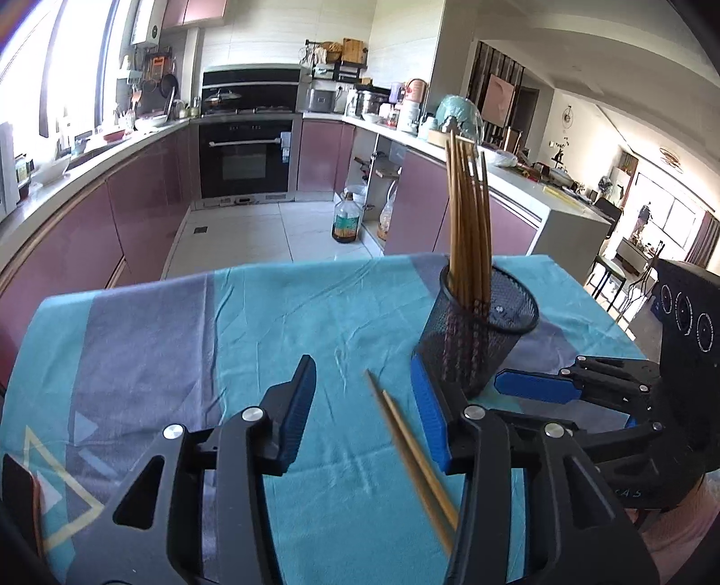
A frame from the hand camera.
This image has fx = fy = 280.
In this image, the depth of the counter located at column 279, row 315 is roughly 27.7 cm.
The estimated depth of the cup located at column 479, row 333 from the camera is 19.1 cm.
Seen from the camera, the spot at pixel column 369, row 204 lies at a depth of 178.8 cm.
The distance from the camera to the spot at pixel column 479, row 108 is 266.9 cm.
